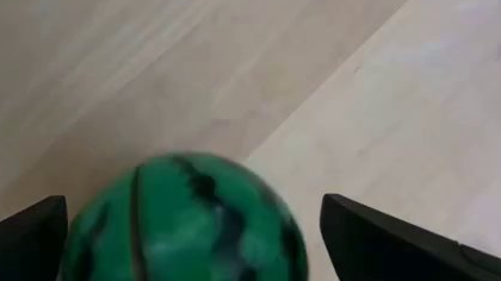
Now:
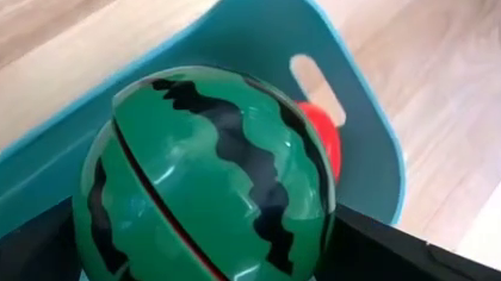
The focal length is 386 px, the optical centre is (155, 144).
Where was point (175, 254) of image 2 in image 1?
moved
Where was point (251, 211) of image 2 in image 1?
moved
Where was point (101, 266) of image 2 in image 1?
on the gripper
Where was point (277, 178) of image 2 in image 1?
moved
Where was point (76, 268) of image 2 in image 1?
on the gripper
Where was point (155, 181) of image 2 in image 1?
moved
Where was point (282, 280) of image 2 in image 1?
on the gripper
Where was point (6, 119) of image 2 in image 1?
out of view
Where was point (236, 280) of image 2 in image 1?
moved
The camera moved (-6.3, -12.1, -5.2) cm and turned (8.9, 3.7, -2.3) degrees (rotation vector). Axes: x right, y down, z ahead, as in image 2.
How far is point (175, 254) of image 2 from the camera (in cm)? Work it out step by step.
Match in image 1: it moved, so can't triangulate
Estimated depth ~ 6.8 cm
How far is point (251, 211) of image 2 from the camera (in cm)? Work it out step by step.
Match in image 1: it moved, so can't triangulate
Estimated depth ~ 6.7 cm
